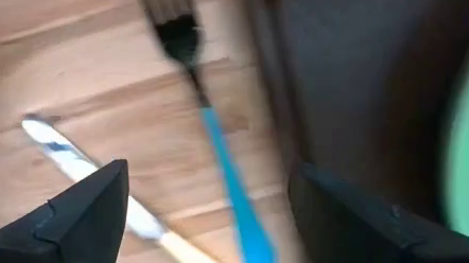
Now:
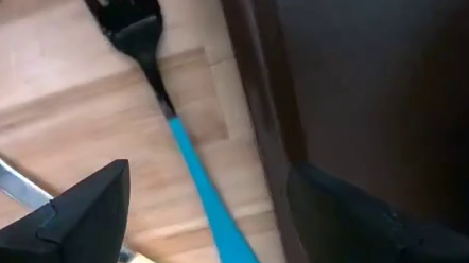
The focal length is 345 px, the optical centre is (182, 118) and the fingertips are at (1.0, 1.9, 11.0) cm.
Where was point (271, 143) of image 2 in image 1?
[284, 140]
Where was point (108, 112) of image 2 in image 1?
[157, 105]
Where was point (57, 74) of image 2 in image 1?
[120, 74]
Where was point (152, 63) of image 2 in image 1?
[192, 67]
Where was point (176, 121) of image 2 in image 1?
[209, 113]
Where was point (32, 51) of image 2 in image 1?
[104, 56]
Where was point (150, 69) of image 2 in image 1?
[191, 72]
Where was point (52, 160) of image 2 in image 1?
[107, 144]
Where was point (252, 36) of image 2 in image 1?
[264, 52]
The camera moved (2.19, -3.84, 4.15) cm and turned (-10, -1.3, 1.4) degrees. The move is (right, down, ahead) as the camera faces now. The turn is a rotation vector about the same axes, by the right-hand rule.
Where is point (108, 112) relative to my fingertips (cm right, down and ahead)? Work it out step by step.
In image 1: (157, 105)
Lens distortion: small
With the camera's turn undone = (157, 105) rotated by (10, 1.3, -1.4) degrees = (163, 44)
Shift in y = 44 − 112 = -68 px
Pixels from centre = 44 − 118 = -74 px
Depth = (focal length × move down − pixels from centre × move ahead) ÷ shift = (345 × (-3.84) − (-74) × 4.15) ÷ (-68) = (-1324.8 − (-307.1)) ÷ (-68) = -1017.7 ÷ (-68) = 15.0 cm
Right of the camera = (x − centre x) × depth ÷ focal length = (108 − 182) × 15.0 ÷ 345 = -3.2 cm
Down from the camera = (y − centre y) × depth ÷ focal length = (112 − 118) × 15.0 ÷ 345 = -0.3 cm
From the fingertips = (right, down, depth) − fingertips = (-3.2, -0.3, 15.0) − (1.0, 1.9, 11.0) = (-4.2, -2.2, 4.0) cm
Would closing now pinch that exact spot? no
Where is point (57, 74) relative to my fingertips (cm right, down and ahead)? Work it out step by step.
In image 1: (120, 74)
Lens distortion: small
With the camera's turn undone = (120, 74) rotated by (10, 1.3, -1.4) degrees = (124, 13)
Shift in x = 124 − 57 = 67 px
Pixels from centre = 124 − 182 = -58 px
Depth = (focal length × move right − pixels from centre × move ahead) ÷ shift = (345 × 2.19 − (-58) × 4.15) ÷ 67 = (755.55 − (-240.7)) ÷ 67 = 996.25 ÷ 67 = 14.9 cm
Right of the camera = (x − centre x) × depth ÷ focal length = (57 − 182) × 14.9 ÷ 345 = -5.4 cm
Down from the camera = (y − centre y) × depth ÷ focal length = (74 − 118) × 14.9 ÷ 345 = -1.9 cm
From the fingertips = (right, down, depth) − fingertips = (-5.4, -1.9, 14.9) − (1.0, 1.9, 11.0) = (-6.4, -3.8, 3.9) cm
Would closing now pinch that exact spot? no
